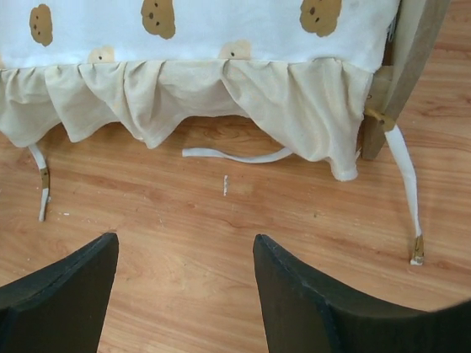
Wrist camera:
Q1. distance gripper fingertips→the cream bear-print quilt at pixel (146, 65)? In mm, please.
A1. about 225 millimeters

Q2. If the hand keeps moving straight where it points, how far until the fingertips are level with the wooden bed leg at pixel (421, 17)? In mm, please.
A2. about 128 millimeters

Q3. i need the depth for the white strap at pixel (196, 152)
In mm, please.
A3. about 414 millimeters

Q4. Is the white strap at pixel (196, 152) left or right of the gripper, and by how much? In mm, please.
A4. right: 4 millimeters

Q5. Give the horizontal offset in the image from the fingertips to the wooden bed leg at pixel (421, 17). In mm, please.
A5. right: 140 millimeters

